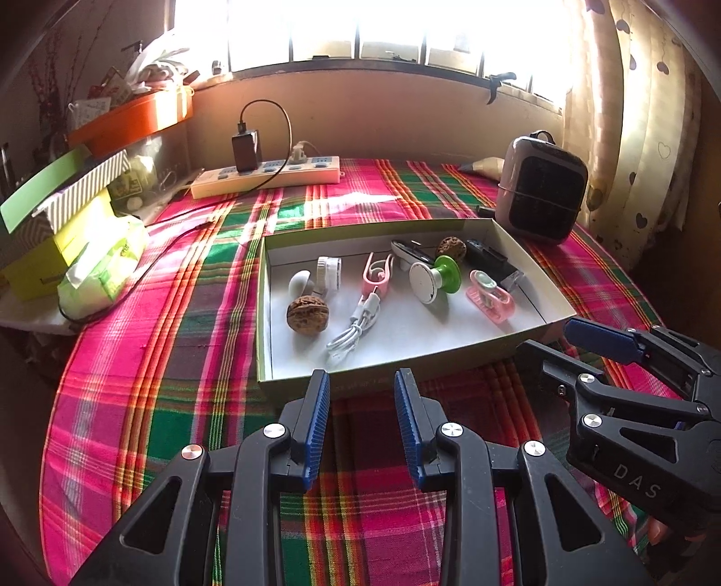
Of point (167, 245) and point (200, 419), the one with the larger depth is point (167, 245).
Point (374, 492) sits 0.13m from the camera.
From where the picture was taken, point (294, 324) is about 0.19m away.
Seen from the camera, point (582, 382) lies at a depth of 0.08m.
